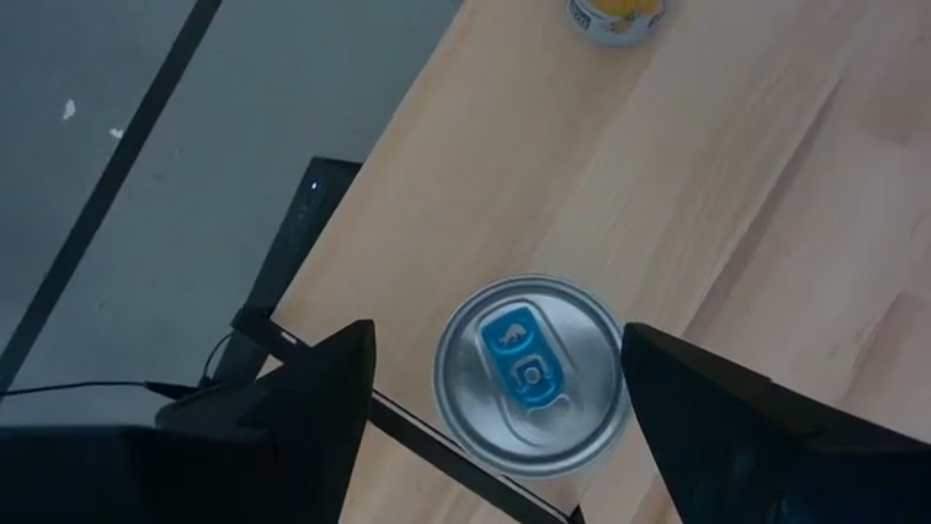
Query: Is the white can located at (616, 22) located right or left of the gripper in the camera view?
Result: Right.
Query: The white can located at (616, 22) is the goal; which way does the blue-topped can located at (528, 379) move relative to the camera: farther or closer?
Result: Farther.
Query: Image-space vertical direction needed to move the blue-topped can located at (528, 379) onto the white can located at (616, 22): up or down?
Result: Up.
